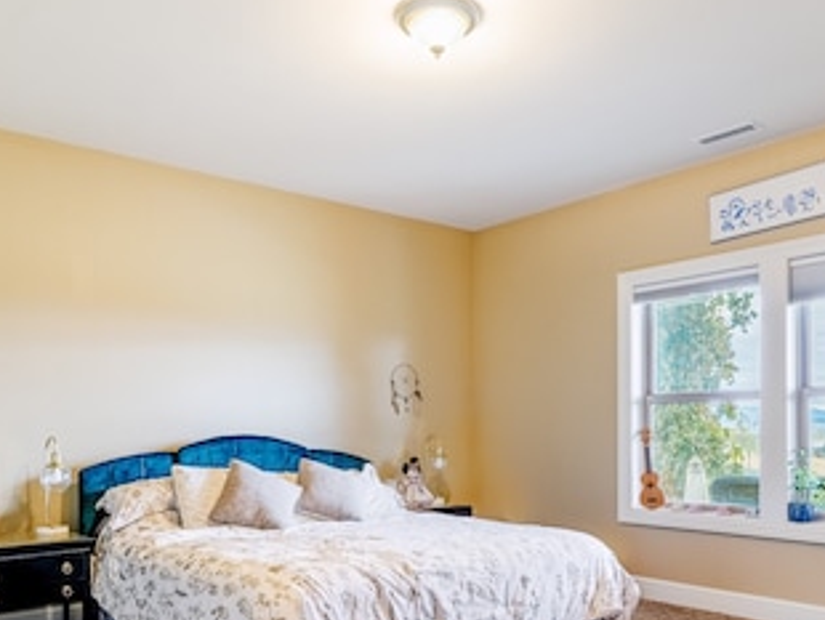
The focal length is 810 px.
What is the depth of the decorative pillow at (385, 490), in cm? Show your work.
Opposite edges: (369, 462), (379, 519)
Actual size ≈ 35.8 cm
Size in pixels = √((379 - 369)² + (519 - 462)²) = 58 px
Distance = focal length · actual size / size in pixels = 810 · 35.8 / 58 = 500.0 cm
